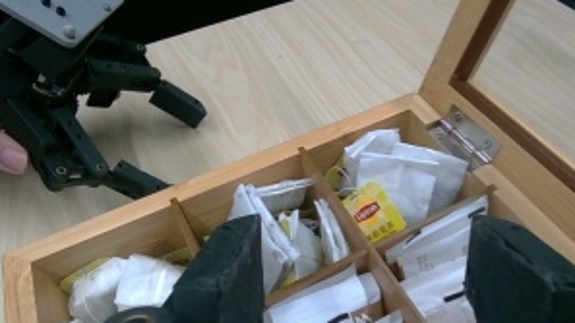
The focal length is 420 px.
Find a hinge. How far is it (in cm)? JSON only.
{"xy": [457, 134], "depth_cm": 22.5}
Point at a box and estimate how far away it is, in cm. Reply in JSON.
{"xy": [544, 194], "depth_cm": 19.3}
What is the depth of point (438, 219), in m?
0.193
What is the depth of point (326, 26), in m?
0.429
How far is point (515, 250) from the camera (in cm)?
8.2
